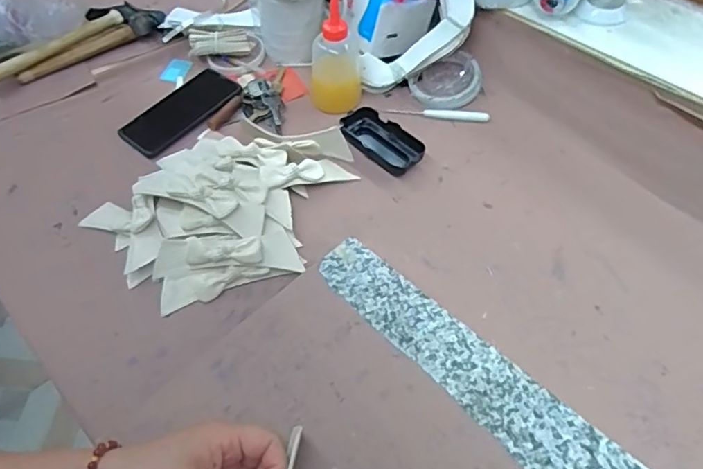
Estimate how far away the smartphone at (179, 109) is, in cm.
71.0
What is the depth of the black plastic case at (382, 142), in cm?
65.5
